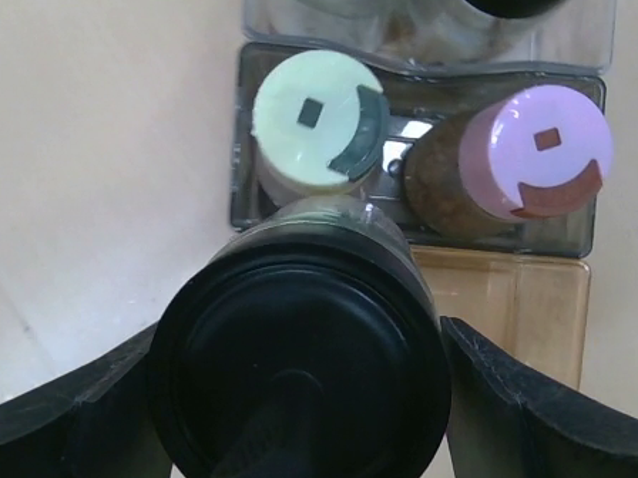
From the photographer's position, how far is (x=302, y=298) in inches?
3.95

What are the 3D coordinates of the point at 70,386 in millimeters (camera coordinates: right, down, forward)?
(-43, 26, 97)

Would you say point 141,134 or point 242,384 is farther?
point 141,134

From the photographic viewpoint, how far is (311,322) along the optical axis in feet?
0.329

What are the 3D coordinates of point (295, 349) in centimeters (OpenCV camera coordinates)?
(-0.4, 2.0, 10.1)

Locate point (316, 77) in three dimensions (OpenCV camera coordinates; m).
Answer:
(-0.001, -0.054, 0.191)

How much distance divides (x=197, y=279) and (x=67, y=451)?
0.120 feet

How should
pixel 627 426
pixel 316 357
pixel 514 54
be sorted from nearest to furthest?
pixel 627 426, pixel 316 357, pixel 514 54

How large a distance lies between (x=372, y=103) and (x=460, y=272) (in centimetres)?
13.9

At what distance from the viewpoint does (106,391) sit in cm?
9.4

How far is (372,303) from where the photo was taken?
10.1cm

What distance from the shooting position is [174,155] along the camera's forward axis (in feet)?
0.975

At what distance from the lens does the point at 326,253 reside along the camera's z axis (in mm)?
101

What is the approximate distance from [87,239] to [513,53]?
0.755 ft

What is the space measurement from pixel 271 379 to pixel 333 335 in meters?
0.014

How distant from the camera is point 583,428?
2.80 inches

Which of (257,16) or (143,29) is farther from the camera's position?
(143,29)

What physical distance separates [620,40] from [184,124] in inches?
9.52

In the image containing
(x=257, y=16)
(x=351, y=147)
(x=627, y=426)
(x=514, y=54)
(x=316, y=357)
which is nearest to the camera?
(x=627, y=426)

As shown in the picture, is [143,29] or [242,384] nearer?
[242,384]

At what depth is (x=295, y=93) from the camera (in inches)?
7.50

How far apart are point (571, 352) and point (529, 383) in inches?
6.83

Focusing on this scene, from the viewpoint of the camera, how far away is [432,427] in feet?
0.342
